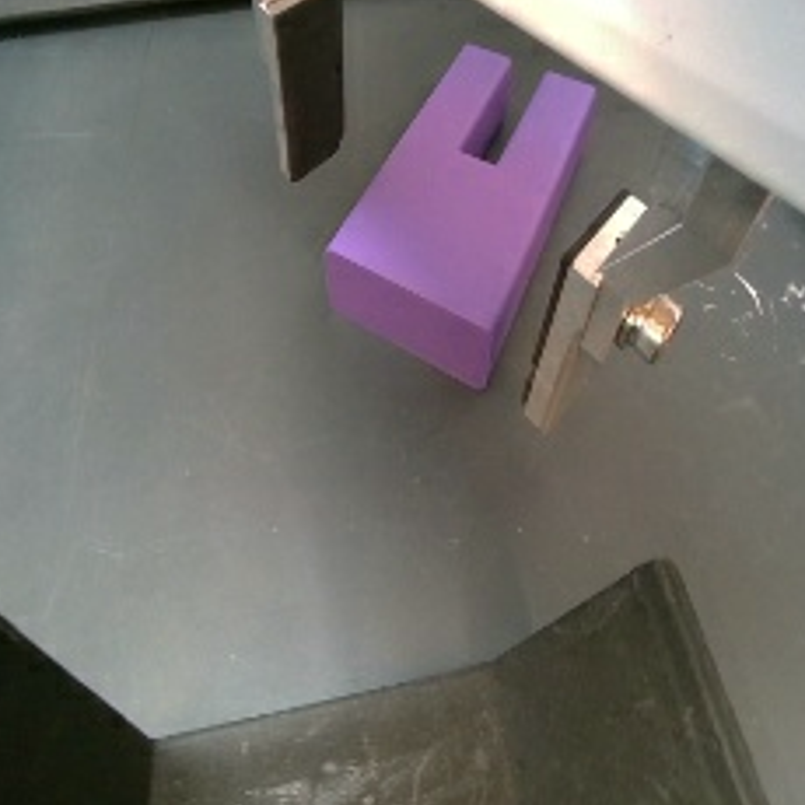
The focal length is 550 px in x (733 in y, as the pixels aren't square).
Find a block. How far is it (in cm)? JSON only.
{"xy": [435, 260], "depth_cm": 15.4}
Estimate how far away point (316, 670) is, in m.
0.122
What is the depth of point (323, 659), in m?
0.123
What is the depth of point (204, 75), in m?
0.243
